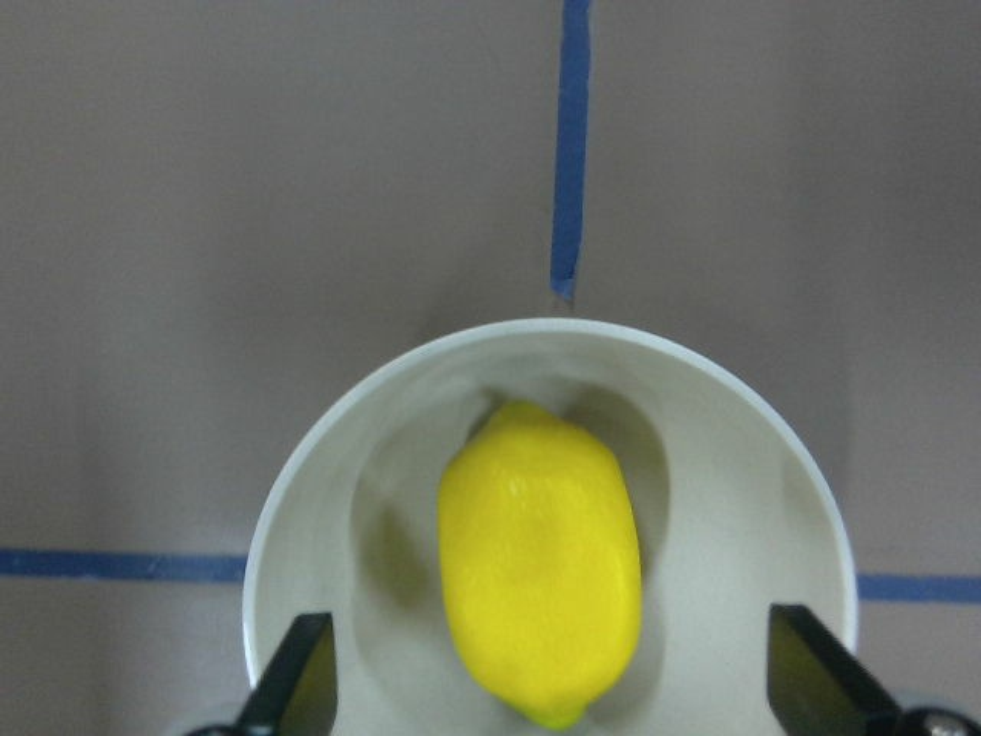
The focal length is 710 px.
Q: Is the gripper pointing at the bowl at [741, 529] tightly enough, meaning within 30 mm? Reply YES or NO.
A: NO
Q: how far do I still have to push forward to be even with the bowl at [741, 529]
A: About 48 mm
Q: remaining end effector advance to the lemon at [540, 558]?
A: About 27 mm
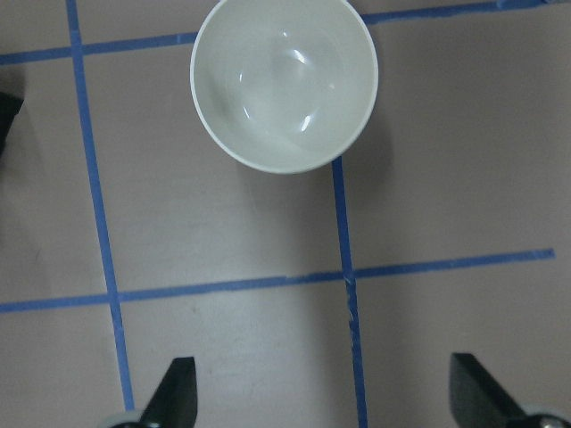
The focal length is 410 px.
Q: how far do I still have to push forward to be even with the bowl at [284, 70]
A: About 256 mm
